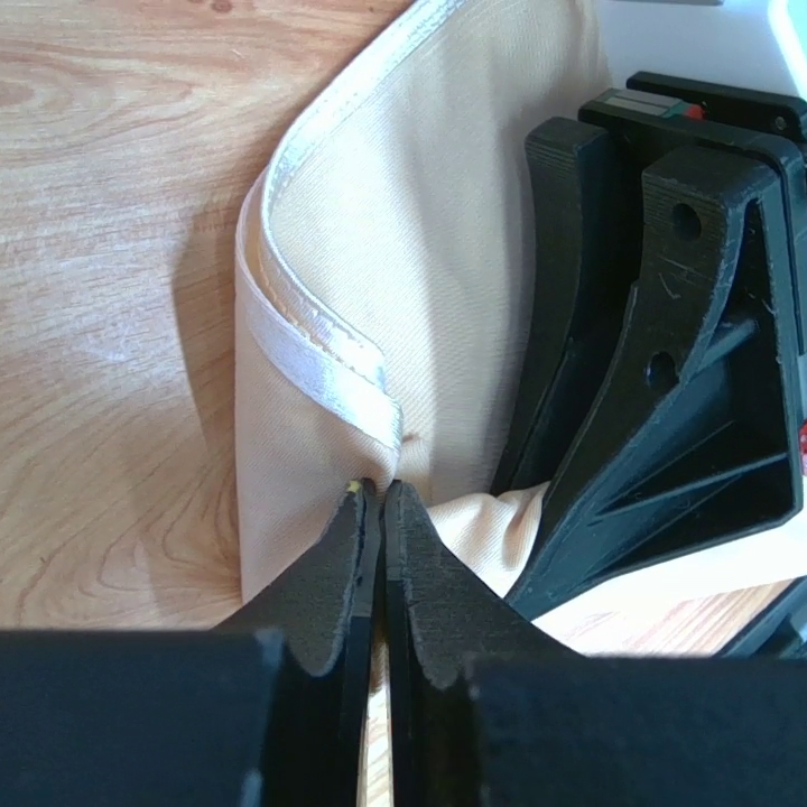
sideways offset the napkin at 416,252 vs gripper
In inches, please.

0.3 inches to the right.

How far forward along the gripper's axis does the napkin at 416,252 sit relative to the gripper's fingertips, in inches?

About 2.4 inches.

